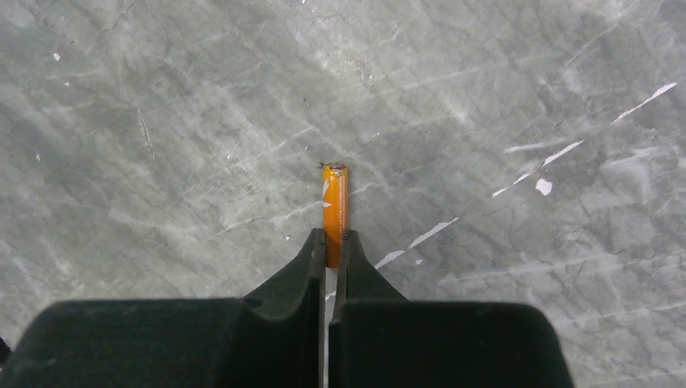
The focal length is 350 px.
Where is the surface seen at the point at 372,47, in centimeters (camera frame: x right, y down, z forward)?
(0.9, -5.7, 13.7)

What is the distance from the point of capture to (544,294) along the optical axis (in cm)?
15.6

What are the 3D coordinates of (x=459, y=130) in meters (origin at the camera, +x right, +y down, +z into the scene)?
(0.045, -0.025, 0.143)

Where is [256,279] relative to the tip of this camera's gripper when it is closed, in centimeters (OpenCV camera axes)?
(-3.7, 2.1, 1.1)

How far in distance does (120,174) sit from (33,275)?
0.070 meters

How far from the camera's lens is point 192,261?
0.524 feet

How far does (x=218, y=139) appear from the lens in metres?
0.147

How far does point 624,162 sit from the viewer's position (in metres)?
0.143

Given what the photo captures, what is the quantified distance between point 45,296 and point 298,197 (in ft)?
0.440

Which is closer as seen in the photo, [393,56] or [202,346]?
[202,346]

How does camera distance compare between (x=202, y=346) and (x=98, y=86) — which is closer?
(x=202, y=346)

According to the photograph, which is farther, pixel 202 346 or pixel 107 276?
pixel 107 276

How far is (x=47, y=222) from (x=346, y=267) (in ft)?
0.493

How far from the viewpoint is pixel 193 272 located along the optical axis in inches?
6.33

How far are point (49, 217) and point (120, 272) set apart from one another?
4.0 centimetres

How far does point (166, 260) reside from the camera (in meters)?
0.160

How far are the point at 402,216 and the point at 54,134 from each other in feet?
0.506

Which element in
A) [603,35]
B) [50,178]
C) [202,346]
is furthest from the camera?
[50,178]

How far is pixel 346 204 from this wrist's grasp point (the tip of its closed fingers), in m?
0.015

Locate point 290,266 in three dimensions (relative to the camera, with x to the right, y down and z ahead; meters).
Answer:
(-0.017, 0.021, 0.100)

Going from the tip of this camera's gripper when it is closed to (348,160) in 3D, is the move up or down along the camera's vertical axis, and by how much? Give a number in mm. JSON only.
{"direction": "up", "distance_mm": 32}

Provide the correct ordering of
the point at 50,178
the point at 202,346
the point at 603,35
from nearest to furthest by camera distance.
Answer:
the point at 202,346, the point at 603,35, the point at 50,178

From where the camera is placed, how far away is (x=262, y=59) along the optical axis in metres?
0.140

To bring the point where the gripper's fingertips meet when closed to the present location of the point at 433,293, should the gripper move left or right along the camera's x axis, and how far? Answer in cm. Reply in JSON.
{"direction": "right", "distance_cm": 4.3}

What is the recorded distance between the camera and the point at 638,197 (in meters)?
0.145

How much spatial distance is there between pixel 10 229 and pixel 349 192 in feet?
0.519

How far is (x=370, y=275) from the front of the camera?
0.304 ft
